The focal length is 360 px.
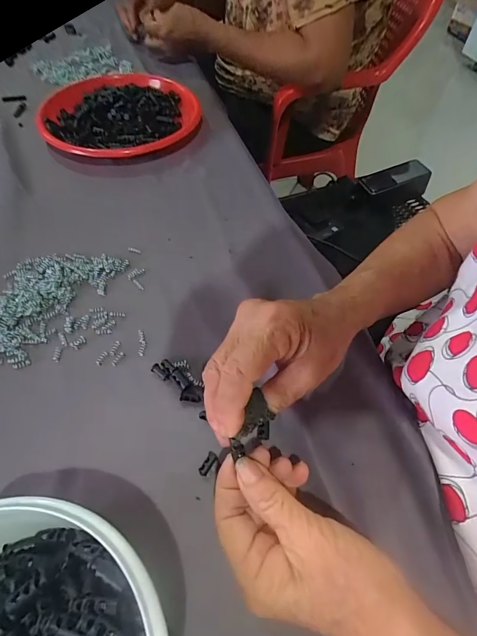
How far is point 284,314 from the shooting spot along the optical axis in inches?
8.19

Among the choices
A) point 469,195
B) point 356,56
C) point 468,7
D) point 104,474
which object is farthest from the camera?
point 468,7

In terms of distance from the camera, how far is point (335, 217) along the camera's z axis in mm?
628

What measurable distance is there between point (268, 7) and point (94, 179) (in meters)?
0.42

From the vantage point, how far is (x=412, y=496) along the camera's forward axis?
0.25 m

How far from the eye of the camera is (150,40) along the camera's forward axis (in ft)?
2.06

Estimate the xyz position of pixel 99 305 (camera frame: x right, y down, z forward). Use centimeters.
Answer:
(-13.5, -1.2, 35.0)

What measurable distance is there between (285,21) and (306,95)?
0.373 feet

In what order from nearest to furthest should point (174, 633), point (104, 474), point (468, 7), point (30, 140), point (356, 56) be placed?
point (174, 633)
point (104, 474)
point (30, 140)
point (356, 56)
point (468, 7)

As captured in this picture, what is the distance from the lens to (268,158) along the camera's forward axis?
0.78m

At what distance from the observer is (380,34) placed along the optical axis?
66.4 cm

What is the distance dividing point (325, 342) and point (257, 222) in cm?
25.6

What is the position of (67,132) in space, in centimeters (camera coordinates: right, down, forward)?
(-23.5, -25.5, 49.3)

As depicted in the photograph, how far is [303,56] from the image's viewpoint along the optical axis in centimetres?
63.7

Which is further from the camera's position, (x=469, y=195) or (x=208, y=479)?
(x=469, y=195)

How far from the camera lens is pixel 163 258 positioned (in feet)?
1.28

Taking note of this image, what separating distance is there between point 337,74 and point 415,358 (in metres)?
0.69

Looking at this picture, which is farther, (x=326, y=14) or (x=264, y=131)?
(x=264, y=131)

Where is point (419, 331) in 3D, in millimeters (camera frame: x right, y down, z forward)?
(177, 13, 350)

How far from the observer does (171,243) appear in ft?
1.33

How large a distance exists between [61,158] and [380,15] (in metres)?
0.59

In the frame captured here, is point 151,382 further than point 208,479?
Yes

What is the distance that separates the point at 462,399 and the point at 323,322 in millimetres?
92
